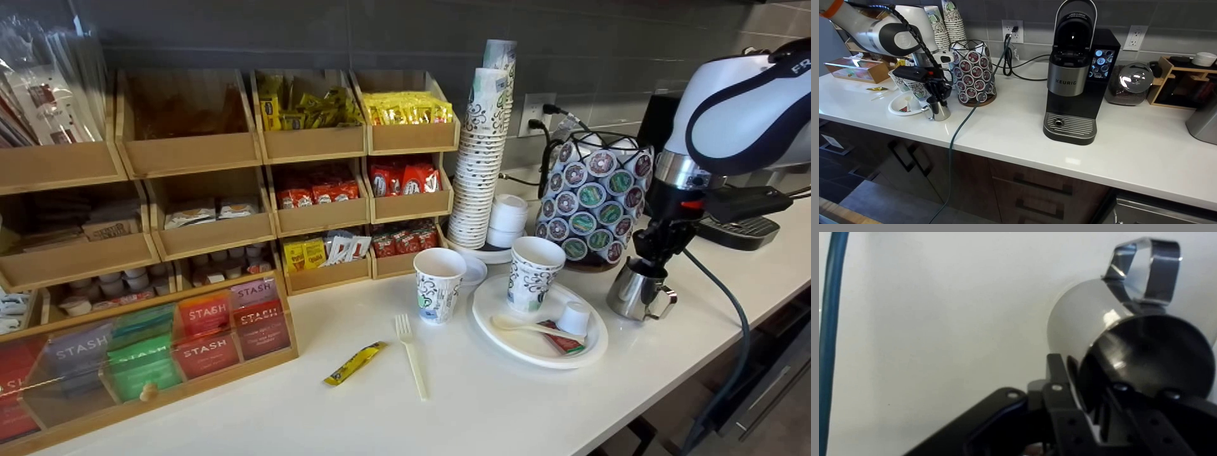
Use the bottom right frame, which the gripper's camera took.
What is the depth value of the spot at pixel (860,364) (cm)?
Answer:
around 24.4 cm
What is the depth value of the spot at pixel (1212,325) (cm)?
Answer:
around 23.4 cm
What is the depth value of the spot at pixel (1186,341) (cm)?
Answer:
around 14.7 cm
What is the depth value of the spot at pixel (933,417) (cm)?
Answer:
around 25.8 cm
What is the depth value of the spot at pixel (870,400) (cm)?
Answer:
around 25.3 cm
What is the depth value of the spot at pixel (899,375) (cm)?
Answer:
around 24.6 cm
